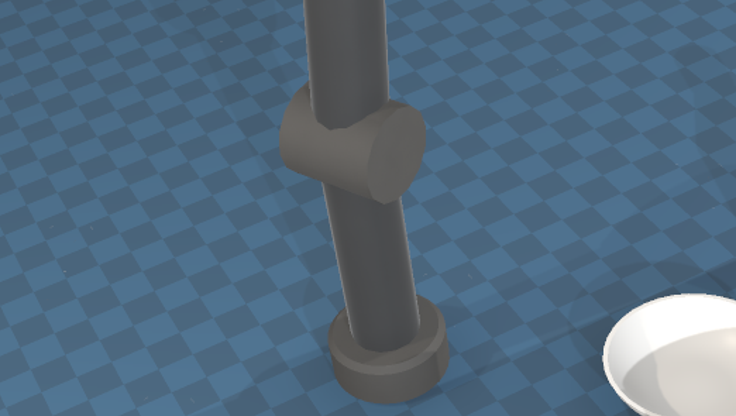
Which lies at the greater depth: the point at (285, 0) or the point at (361, 356)? Reply in plain English.
Answer:
Ranking the point at (285, 0) and the point at (361, 356) by depth, the farther comes out as the point at (285, 0).
Distance of the bowl at (695, 361) from the lens? Reply in plain English.
Answer:
Relative to the camera, the bowl at (695, 361) sits at a depth of 100.3 cm.
Depth reading at the point at (365, 216)? Reply in plain English.
Answer:
The distance between the lens and the point at (365, 216) is 93.0 cm.
Find the distance between the point at (86, 377) and the camera. Reply in plain English.
Answer:
The camera's distance to the point at (86, 377) comes out to 107.2 cm.
Give me the range from the camera to the point at (419, 267). Reply in plain English.
Answer:
In this image, the depth of the point at (419, 267) is roughly 111.3 cm.
The point at (26, 11) is less than 300 cm from camera, true?
Answer:
yes
The point at (423, 313): more than 200 cm from the lens or not?
Answer:
no
